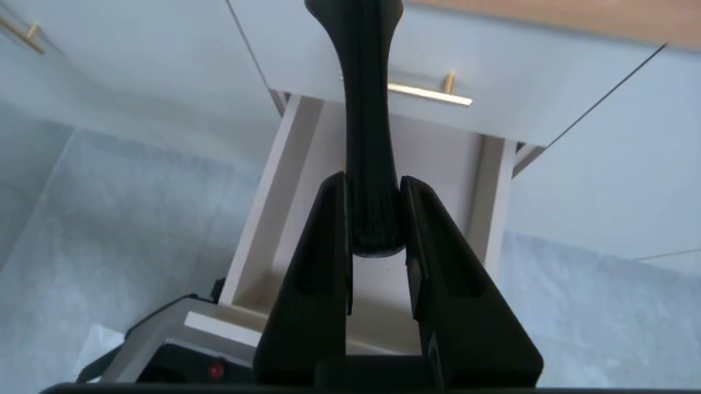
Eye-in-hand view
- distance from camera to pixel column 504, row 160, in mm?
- around 485 millimeters
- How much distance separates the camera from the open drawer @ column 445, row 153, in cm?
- around 62.8 centimeters
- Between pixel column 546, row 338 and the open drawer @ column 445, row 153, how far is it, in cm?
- around 64.1 centimeters
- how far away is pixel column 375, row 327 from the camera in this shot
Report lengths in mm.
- around 570 millimeters
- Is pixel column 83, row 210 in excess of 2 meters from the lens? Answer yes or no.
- no
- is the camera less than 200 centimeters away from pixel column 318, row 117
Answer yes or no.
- yes
